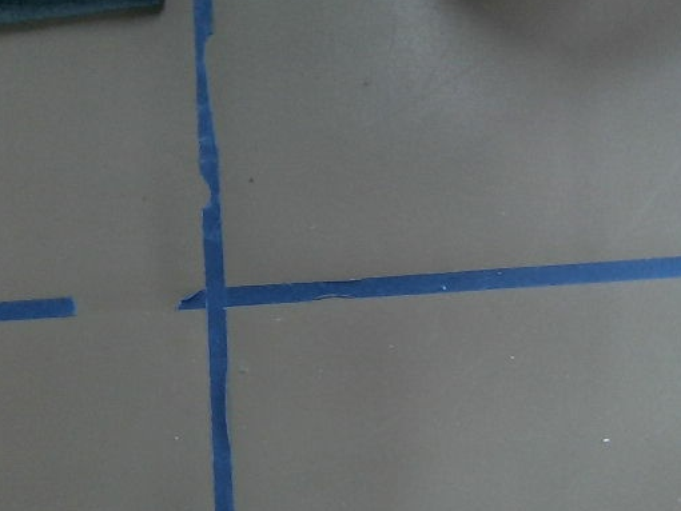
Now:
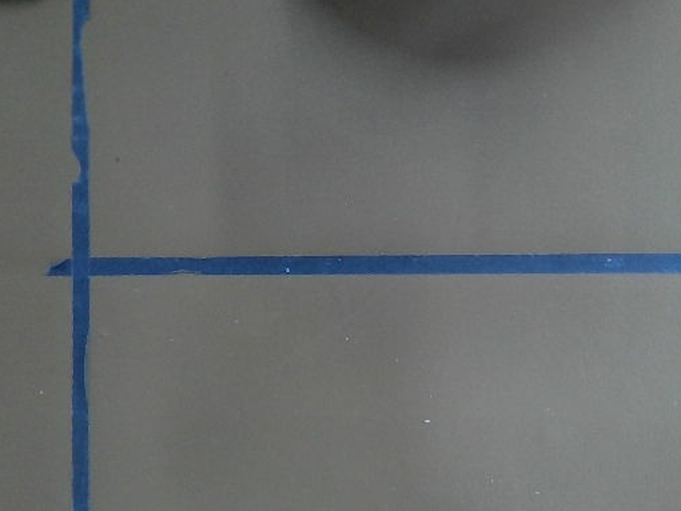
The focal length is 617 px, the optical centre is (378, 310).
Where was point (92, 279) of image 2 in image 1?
[229, 310]
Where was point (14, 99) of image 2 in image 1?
[132, 122]
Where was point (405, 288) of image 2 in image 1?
[572, 300]
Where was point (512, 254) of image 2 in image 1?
out of view
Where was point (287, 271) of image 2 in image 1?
[444, 289]
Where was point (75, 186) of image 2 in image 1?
[205, 211]
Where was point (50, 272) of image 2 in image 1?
[181, 306]
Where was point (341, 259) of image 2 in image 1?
[501, 272]
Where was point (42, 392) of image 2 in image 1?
[178, 438]
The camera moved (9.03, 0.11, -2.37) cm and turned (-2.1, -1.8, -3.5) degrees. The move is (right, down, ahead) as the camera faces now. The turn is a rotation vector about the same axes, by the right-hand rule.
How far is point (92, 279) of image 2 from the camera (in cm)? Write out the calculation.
In image 1: (229, 310)
Lens distortion: small
Without the rotation = (229, 310) rotated by (2.1, 1.8, 3.5) degrees = (250, 279)
Parallax in x = 250 - 92 = 158 px
Pixels from centre = 250 - 378 = -128 px
Depth = (focal length * move right - pixels from centre * move ahead) / parallax = (617 * 9.03 - (-128) * (-2.37)) / 158 = (5571.51 - 303.36) / 158 = 5268.15 / 158 = 33.3 cm
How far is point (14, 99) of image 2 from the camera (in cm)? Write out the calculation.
In image 1: (132, 122)
Lens distortion: small
Without the rotation = (132, 122) rotated by (2.1, 1.8, 3.5) degrees = (164, 85)
Parallax in x = 164 - 14 = 150 px
Pixels from centre = 164 - 378 = -214 px
Depth = (focal length * move right - pixels from centre * move ahead) / parallax = (617 * 9.03 - (-214) * (-2.37)) / 150 = (5571.51 - 507.18) / 150 = 5064.33 / 150 = 33.8 cm
